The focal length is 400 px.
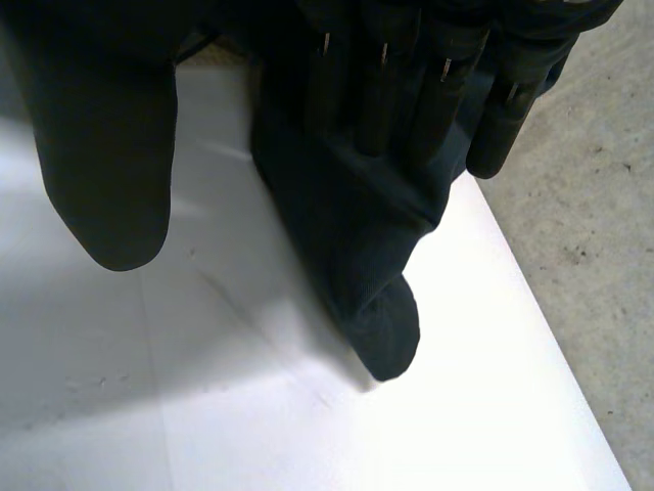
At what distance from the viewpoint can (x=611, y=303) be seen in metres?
0.494

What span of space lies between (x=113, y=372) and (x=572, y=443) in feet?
1.491

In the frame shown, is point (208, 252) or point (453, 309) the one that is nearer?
point (208, 252)

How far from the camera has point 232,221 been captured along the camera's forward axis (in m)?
0.182

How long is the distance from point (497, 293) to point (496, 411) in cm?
17.6

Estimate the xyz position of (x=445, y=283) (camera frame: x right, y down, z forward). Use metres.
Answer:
(0.105, 0.036, 0.349)

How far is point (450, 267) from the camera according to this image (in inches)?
14.89

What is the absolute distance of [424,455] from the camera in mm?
207

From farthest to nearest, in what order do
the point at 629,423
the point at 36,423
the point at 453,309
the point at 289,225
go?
the point at 629,423
the point at 453,309
the point at 289,225
the point at 36,423

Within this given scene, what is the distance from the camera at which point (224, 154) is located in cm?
20.1

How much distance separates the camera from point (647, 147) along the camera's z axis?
48.2cm

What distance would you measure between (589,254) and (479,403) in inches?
13.29

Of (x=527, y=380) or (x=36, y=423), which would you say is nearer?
(x=36, y=423)

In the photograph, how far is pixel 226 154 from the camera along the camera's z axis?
0.202m

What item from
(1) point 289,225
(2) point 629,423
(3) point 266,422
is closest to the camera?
(3) point 266,422

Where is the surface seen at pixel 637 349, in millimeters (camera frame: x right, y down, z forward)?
(374, 128, 475)

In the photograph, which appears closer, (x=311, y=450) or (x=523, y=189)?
(x=311, y=450)

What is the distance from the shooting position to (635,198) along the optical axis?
0.486 meters

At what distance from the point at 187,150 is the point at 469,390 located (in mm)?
242

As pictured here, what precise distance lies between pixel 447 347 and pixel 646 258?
35.5 cm

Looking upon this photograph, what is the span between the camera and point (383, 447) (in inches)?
7.32

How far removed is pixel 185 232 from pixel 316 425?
3.70 inches

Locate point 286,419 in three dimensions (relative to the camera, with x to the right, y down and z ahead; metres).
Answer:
(-0.014, 0.068, 0.154)
